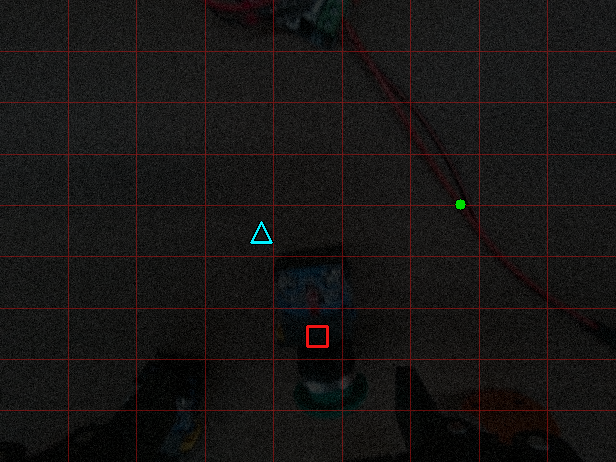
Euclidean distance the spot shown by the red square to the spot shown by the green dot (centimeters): 9.3
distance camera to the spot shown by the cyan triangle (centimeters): 19.1
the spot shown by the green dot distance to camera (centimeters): 17.8
